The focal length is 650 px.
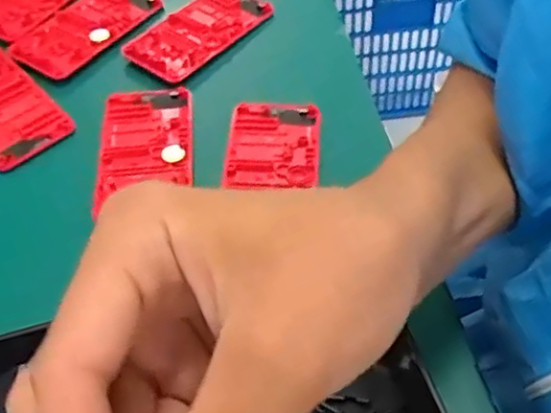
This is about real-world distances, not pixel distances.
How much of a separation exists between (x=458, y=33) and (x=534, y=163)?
4.52 inches

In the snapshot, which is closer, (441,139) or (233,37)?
(441,139)

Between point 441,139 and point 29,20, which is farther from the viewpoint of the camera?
point 29,20

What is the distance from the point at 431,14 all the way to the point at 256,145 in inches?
37.50

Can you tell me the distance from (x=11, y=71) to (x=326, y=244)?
388 millimetres

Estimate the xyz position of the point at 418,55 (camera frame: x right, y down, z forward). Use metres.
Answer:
(0.300, -0.319, 1.356)

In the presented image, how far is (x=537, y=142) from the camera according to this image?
277 millimetres

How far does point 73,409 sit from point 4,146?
1.091 feet

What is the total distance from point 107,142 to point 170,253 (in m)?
0.292

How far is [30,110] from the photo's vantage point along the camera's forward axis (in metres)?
0.468

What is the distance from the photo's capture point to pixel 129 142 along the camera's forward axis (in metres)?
0.447

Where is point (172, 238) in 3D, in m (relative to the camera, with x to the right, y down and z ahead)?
(-0.028, 0.008, 0.176)

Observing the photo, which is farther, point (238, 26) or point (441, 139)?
point (238, 26)

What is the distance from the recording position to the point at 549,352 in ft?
0.942

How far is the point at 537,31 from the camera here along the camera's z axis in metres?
0.248

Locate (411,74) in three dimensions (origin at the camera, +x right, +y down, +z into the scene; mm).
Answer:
(294, -287, 1395)

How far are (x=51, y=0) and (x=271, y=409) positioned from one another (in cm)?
47.4

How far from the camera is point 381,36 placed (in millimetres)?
1297

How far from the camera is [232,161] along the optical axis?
427mm

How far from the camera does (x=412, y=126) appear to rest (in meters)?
1.489

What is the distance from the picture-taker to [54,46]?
0.509m
